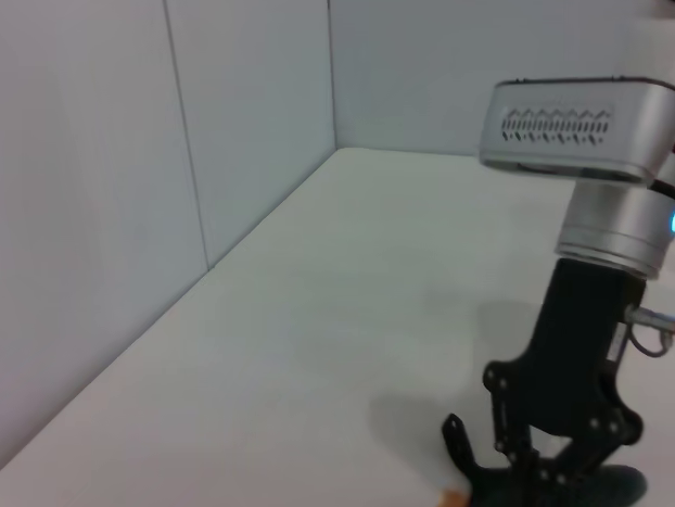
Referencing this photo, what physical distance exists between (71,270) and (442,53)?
1.890ft

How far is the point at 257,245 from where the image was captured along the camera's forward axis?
738 mm

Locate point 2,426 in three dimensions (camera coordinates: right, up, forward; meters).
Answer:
(-0.239, -0.123, 0.473)

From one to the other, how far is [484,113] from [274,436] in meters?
0.590

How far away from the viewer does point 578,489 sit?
387 millimetres

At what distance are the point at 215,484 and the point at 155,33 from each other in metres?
0.366

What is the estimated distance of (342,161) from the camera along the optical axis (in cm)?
95.2

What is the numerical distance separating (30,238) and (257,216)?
0.339 meters

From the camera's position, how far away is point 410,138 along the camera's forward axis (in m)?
0.958

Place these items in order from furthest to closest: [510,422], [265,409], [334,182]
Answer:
[334,182], [265,409], [510,422]

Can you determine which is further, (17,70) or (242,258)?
(242,258)

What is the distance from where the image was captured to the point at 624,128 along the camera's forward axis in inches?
12.38

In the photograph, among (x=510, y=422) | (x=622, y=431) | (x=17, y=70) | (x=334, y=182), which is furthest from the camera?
(x=334, y=182)

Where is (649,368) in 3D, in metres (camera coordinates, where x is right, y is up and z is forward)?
(0.249, -0.092, 0.537)

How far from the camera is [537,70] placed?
2.815ft

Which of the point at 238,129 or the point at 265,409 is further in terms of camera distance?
the point at 238,129

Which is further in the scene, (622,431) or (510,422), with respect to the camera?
(510,422)

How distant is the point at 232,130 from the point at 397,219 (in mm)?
220

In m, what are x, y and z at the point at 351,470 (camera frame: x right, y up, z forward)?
(0.009, -0.148, 0.451)

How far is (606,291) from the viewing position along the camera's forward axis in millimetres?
357

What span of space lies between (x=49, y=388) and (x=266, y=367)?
16.7cm

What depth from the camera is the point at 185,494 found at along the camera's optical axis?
1.438 ft

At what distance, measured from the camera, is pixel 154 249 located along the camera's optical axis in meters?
0.603
